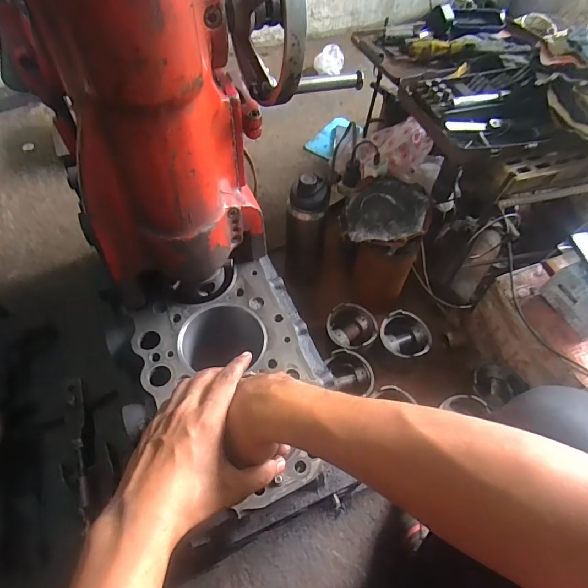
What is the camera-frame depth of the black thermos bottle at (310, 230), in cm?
80.1
